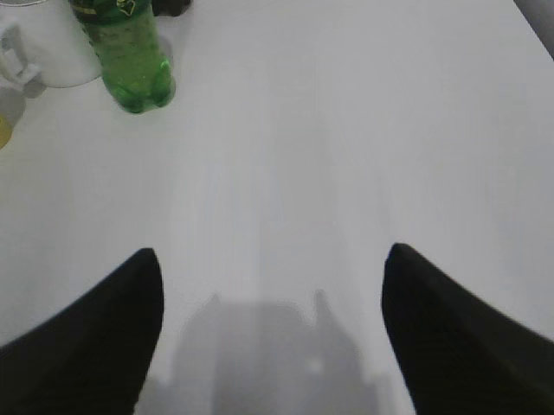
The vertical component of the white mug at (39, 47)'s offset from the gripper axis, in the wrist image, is 0.035 metres up.
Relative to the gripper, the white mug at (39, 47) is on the left.
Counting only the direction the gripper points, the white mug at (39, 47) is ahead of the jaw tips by 0.280 metres.
